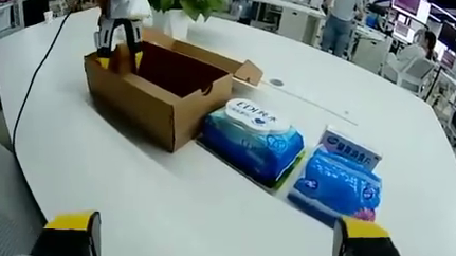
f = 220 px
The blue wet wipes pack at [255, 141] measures 10.0 centimeters across.
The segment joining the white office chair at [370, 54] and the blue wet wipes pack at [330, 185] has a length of 306.0 centimeters.
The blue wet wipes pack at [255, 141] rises 7.0 centimeters from the table.
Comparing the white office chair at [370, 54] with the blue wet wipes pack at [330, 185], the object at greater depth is the white office chair.
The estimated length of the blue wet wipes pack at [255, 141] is 14.5 centimeters.
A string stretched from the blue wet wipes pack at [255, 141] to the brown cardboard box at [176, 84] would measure 25.4 centimeters.
